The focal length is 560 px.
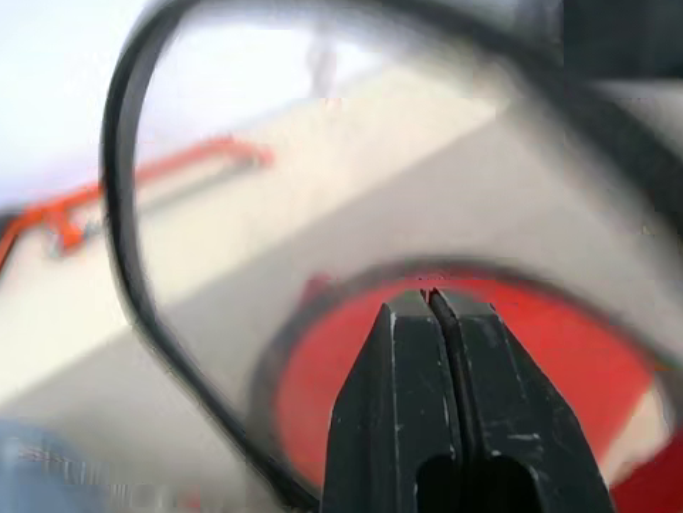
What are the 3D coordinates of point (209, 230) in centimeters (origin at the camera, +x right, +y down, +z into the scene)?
(-9.8, -1.9, 42.8)

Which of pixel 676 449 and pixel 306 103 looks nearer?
pixel 676 449

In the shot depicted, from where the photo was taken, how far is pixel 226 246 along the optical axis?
407 millimetres

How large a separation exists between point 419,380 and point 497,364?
11mm

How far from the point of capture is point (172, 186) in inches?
19.15

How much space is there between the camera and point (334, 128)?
54.0cm

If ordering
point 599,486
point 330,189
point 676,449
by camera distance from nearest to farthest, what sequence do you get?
point 599,486, point 676,449, point 330,189

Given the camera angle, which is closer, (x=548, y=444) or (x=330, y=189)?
(x=548, y=444)

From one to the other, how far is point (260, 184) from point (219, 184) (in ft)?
0.120

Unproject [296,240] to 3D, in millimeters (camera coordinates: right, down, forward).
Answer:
(-32, -11, 401)

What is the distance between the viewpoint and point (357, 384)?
0.075 metres

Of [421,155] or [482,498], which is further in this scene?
[421,155]

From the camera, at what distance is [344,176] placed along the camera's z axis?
18.47 inches

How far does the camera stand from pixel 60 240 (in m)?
0.443

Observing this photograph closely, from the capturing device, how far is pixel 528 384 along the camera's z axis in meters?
0.067

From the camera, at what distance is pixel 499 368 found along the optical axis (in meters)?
0.069

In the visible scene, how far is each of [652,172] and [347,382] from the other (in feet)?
0.249

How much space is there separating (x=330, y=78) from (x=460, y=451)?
62.4 centimetres

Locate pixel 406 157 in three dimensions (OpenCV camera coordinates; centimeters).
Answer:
(5.7, -8.6, 48.2)

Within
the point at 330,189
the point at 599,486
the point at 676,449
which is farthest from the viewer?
the point at 330,189

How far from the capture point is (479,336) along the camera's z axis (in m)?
0.074

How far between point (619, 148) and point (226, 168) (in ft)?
1.396
